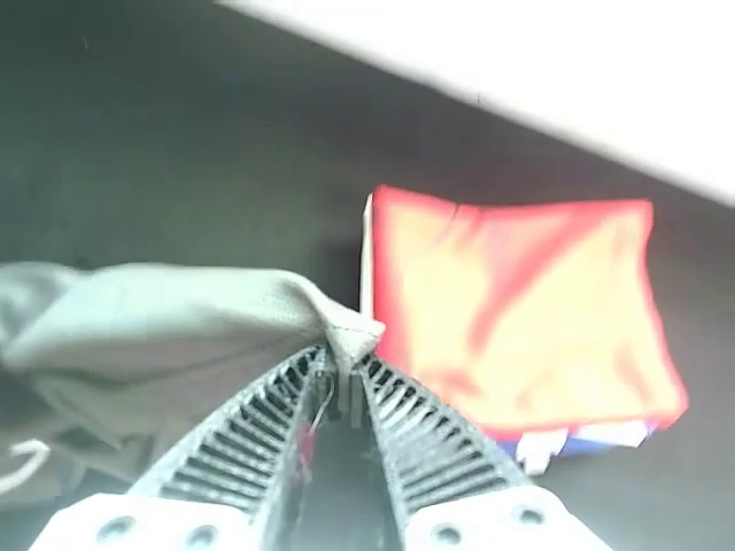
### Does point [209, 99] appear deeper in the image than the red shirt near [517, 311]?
yep

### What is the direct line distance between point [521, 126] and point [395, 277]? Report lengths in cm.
approx 24.6 centimetres

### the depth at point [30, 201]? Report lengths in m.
The camera is 0.309 metres from point [30, 201].

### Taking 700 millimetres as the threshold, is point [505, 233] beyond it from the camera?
nope

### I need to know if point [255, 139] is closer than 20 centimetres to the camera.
nope

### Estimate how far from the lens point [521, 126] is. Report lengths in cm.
Depth: 47.2 centimetres.

